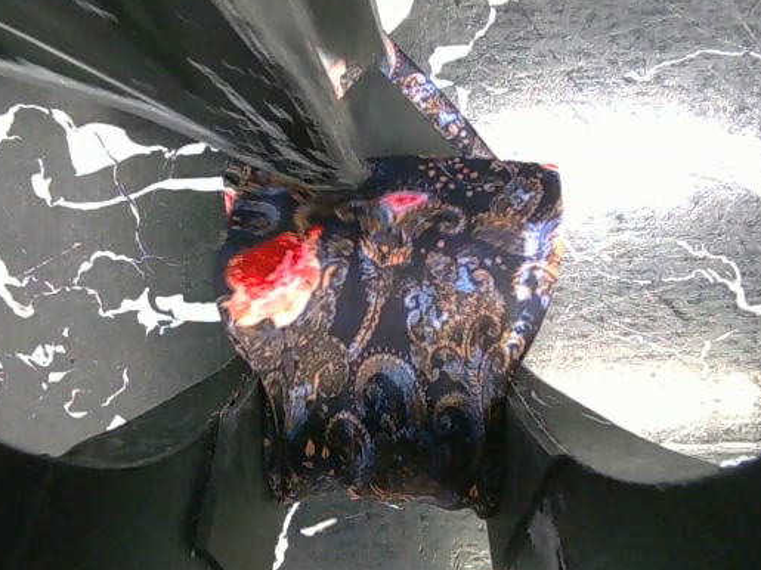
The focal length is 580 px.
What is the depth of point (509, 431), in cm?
8.4
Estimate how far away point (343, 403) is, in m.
0.109
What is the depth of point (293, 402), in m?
0.094
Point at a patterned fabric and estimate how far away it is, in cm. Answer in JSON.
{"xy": [384, 306], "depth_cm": 11.0}
